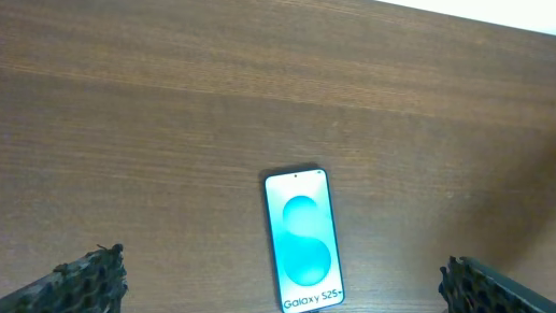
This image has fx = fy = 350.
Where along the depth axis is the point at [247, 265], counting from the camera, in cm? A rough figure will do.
39
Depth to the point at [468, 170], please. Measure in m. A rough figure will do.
0.46
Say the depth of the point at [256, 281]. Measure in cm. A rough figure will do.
39
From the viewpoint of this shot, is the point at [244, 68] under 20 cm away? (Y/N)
N.
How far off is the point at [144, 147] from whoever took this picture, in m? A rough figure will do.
0.38
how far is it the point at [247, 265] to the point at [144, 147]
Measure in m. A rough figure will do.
0.17
